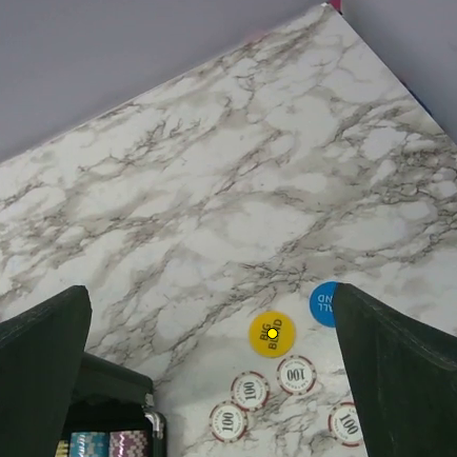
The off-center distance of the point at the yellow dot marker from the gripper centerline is 6 cm right.
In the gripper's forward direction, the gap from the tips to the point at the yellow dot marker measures 13 cm.
